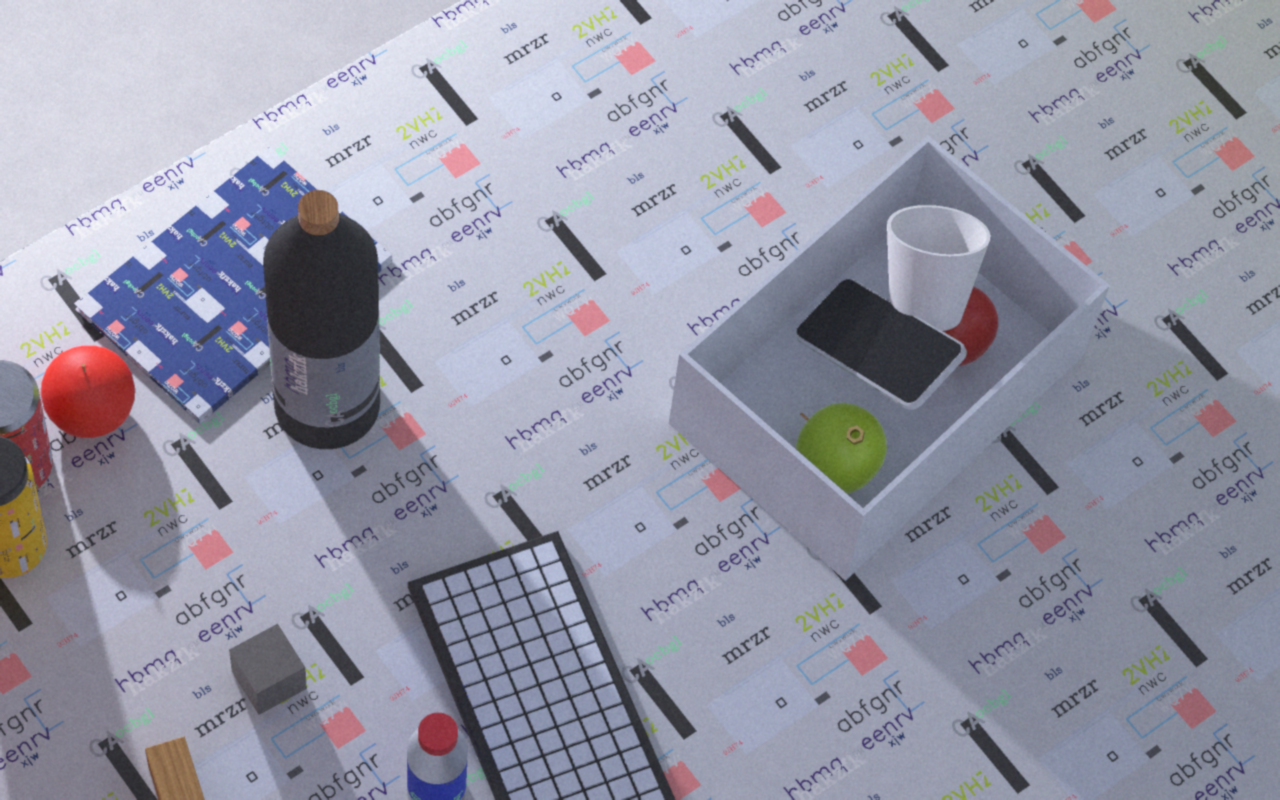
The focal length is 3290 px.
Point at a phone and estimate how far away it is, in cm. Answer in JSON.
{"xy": [880, 343], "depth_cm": 266.5}
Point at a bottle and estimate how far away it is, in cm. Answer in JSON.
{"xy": [437, 760], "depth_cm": 246.6}
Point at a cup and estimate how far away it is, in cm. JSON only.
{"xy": [934, 262], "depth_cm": 262.8}
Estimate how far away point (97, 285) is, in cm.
274.4
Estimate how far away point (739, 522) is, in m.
2.69
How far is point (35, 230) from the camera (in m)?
3.72
